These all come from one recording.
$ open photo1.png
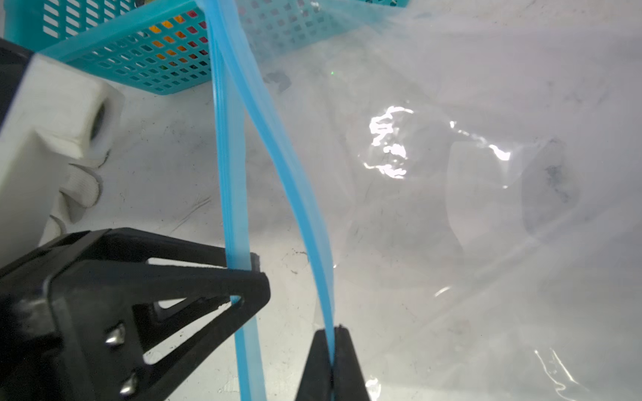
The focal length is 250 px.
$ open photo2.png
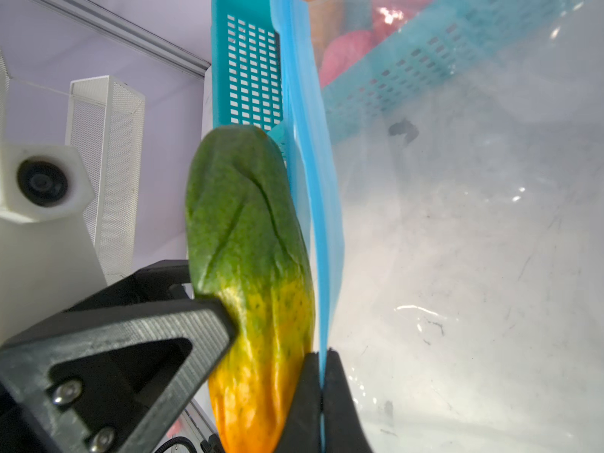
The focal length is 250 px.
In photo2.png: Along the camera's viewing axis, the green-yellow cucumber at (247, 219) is 94 mm out.
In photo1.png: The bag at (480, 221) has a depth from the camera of 193 mm.
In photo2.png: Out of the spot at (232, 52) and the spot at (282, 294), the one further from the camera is the spot at (232, 52).
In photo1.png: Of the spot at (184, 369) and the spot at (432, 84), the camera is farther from the spot at (432, 84).
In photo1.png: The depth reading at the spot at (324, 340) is 84 mm.
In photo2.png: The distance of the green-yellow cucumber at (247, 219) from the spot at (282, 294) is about 29 mm.
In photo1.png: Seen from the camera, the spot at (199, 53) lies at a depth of 226 mm.
